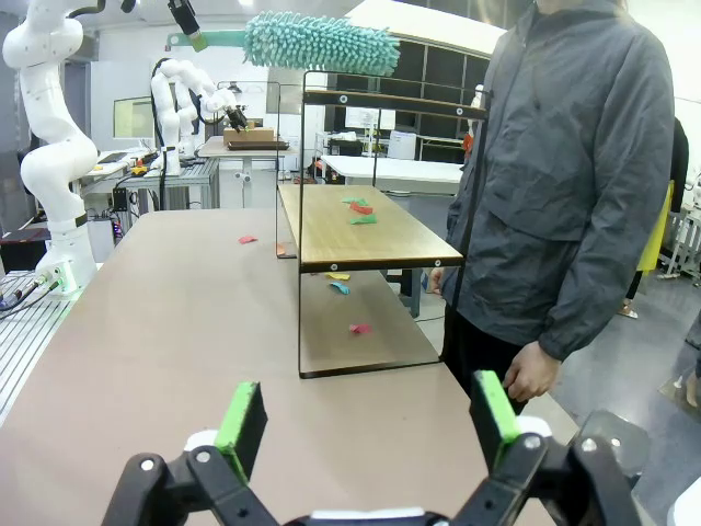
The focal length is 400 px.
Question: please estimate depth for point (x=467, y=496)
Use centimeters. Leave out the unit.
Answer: 34.0

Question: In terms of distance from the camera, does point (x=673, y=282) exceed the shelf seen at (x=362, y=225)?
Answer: yes

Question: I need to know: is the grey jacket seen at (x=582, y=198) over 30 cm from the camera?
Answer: yes

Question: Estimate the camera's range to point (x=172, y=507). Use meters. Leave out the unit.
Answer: 0.086

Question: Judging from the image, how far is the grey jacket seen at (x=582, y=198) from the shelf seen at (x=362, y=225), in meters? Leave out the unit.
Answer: 0.323

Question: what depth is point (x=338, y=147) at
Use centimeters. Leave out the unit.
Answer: 582.4

